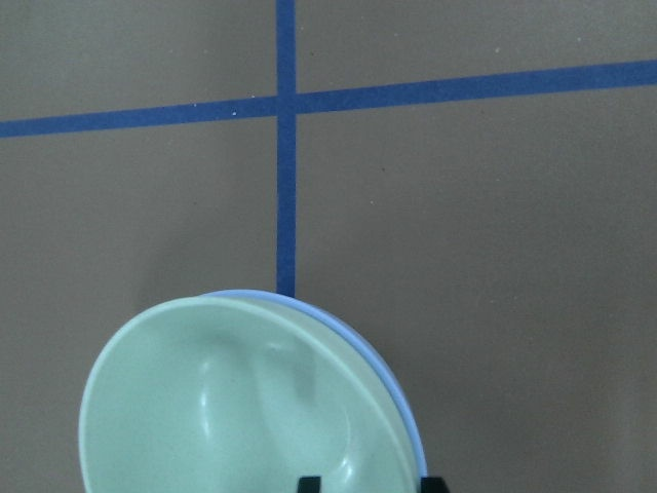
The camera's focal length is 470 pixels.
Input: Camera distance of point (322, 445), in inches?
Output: That's 8.4 in.
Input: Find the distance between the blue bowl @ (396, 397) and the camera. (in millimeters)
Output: Estimated at 205 mm.
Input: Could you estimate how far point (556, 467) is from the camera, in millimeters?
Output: Somewhere near 201 mm.
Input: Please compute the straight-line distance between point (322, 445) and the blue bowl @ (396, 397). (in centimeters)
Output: They're about 4.1 cm apart.
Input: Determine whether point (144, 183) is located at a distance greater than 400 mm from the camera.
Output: Nope.
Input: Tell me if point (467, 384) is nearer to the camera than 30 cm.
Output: Yep.
